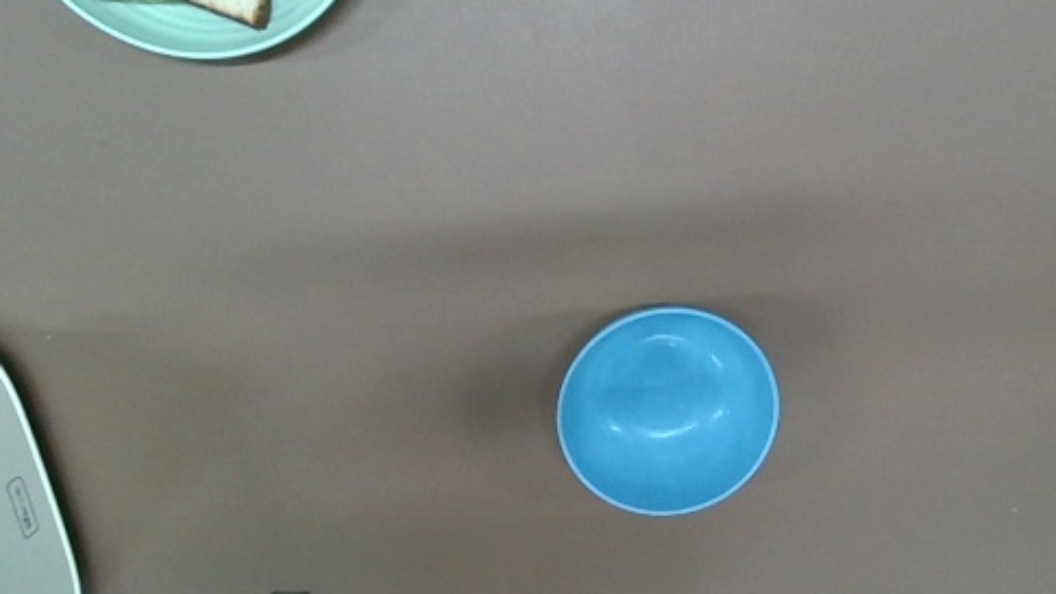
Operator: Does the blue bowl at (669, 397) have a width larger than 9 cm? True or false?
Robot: true
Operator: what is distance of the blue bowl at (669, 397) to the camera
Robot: about 22 in
